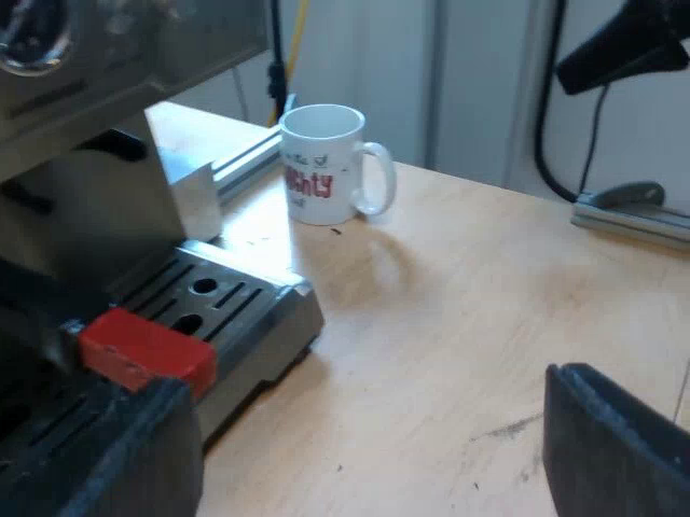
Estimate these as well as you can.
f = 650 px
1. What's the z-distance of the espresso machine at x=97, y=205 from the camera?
0.433 m.
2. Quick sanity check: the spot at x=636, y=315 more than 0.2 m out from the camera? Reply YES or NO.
YES.
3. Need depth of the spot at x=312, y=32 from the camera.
1.397 m.
